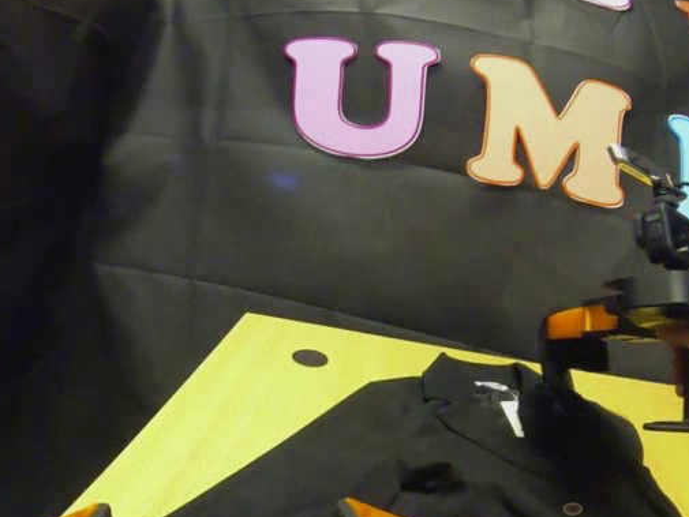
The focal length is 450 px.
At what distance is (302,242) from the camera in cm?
86.5

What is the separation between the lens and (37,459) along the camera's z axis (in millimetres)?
544

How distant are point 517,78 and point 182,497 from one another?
910 mm

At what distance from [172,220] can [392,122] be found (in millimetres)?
501

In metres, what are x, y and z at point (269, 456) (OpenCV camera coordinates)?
(-0.060, 0.199, 0.344)

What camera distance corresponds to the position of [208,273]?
2.866ft

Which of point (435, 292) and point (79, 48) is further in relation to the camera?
point (435, 292)

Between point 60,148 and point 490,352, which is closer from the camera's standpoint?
point 60,148

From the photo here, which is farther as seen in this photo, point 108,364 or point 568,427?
point 108,364

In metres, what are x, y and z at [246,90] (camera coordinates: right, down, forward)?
(-0.182, -0.409, 0.841)

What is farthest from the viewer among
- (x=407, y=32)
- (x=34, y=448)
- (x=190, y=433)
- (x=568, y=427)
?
(x=407, y=32)

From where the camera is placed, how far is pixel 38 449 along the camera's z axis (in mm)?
557

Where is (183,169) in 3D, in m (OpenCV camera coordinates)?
(-0.322, -0.219, 0.842)

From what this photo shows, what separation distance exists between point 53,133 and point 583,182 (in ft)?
3.121

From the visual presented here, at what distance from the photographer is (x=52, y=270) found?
0.622m

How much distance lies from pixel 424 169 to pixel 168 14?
27.51 inches

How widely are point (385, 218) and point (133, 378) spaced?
2.249 ft

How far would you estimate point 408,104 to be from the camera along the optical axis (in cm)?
79.8

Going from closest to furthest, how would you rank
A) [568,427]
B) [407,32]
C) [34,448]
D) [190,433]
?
[190,433] → [568,427] → [34,448] → [407,32]

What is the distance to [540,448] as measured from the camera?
0.440 m

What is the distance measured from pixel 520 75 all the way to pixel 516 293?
19.14 inches

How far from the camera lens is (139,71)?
80.1 centimetres

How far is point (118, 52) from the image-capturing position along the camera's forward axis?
70.3 centimetres
